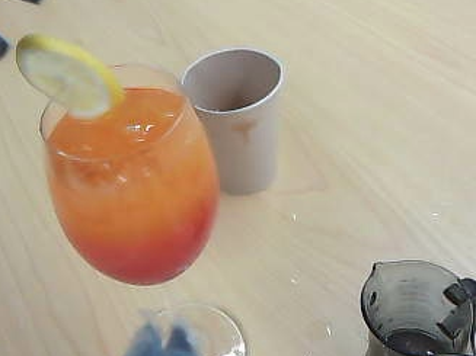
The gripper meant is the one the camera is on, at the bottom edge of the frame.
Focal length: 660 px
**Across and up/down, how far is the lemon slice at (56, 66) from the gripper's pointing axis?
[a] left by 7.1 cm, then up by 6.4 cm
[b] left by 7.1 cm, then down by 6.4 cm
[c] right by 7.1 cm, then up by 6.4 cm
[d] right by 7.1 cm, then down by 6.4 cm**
b

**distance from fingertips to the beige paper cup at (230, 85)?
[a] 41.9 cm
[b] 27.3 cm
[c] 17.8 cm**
a

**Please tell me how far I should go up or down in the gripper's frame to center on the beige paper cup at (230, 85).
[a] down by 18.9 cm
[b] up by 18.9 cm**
a

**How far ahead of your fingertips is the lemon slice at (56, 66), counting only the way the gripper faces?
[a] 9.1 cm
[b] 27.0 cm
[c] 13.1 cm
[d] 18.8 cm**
d

